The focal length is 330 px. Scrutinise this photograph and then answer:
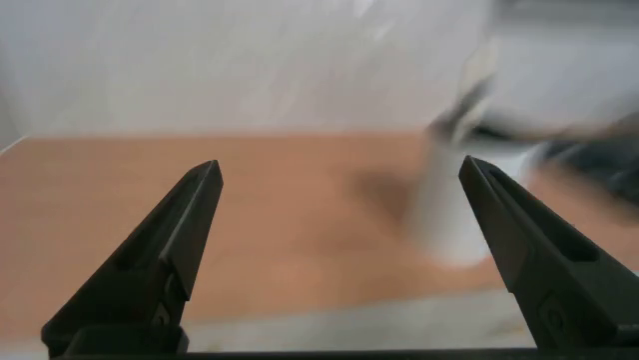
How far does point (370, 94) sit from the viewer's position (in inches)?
35.11

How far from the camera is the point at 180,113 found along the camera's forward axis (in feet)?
2.765

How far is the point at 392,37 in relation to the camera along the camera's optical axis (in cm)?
81.1

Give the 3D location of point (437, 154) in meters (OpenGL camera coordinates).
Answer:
(0.164, 0.039, -0.442)

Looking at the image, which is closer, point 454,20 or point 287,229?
point 287,229

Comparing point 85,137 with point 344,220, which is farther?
point 85,137

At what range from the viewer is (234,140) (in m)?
0.721

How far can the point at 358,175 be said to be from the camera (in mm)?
625

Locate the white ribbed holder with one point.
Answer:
[445,216]

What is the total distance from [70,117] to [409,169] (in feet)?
2.750

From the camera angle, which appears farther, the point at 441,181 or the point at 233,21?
the point at 233,21

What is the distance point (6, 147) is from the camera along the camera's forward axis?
670 mm

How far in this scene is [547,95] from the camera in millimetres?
891

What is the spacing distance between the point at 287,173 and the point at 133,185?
10.74 inches

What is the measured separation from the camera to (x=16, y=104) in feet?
2.309

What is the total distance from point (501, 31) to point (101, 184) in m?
0.917

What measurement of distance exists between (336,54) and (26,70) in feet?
2.378

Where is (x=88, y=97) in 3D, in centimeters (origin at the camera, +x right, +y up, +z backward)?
(-56.6, 20.9, -78.7)
